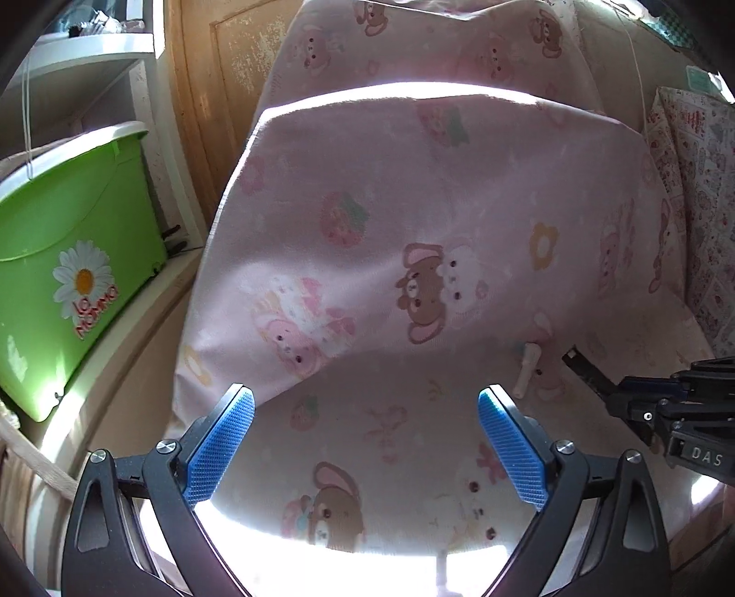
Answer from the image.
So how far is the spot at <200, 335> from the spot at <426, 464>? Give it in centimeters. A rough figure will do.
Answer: 17cm
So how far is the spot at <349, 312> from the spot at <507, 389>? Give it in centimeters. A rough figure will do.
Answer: 13cm
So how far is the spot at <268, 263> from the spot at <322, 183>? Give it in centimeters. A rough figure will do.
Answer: 6cm
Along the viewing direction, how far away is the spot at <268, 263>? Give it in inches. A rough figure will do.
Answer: 6in
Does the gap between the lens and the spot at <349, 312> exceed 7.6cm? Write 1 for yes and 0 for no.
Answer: 1
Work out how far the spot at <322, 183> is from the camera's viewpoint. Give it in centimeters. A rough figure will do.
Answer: 15cm
